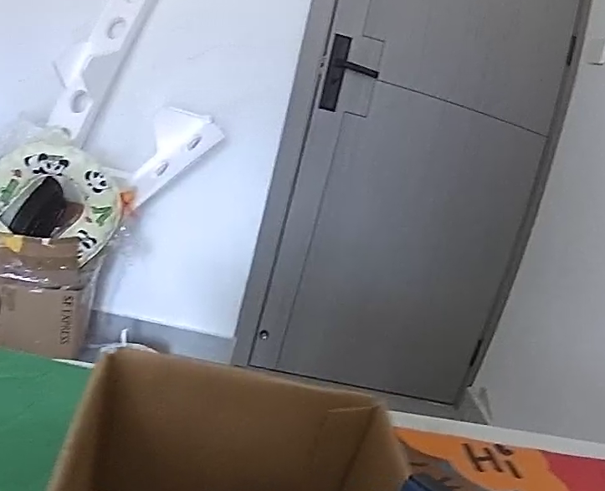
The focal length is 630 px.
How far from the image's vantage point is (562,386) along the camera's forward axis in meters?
1.582

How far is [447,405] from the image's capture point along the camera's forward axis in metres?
2.115

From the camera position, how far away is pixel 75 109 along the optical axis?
162.2 centimetres

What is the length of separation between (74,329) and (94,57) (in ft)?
2.457

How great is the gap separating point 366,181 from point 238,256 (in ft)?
1.469

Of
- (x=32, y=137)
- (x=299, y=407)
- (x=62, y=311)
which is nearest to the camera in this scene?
(x=299, y=407)

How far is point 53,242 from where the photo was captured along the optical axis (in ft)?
4.878

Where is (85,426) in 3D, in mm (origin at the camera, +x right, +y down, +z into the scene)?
(-95, 79, 254)

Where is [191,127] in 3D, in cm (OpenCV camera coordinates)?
(-29.8, -32.9, 168.5)

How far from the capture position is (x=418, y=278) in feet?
6.510

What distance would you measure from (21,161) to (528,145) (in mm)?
1486

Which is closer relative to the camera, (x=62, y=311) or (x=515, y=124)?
(x=62, y=311)

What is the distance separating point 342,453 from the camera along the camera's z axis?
0.329 m

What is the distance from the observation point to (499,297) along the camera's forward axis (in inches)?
79.47

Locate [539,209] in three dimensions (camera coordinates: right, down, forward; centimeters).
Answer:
(77.5, -13.4, 193.7)

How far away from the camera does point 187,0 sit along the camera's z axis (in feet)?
5.450

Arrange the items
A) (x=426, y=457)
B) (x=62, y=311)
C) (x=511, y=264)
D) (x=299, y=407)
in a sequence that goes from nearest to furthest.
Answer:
(x=299, y=407), (x=426, y=457), (x=62, y=311), (x=511, y=264)

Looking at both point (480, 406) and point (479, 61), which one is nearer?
point (479, 61)

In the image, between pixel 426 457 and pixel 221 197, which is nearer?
pixel 426 457

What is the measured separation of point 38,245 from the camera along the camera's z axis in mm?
1477

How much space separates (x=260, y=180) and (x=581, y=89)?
41.51 inches

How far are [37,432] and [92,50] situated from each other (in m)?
1.424

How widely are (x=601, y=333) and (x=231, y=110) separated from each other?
117.7 centimetres
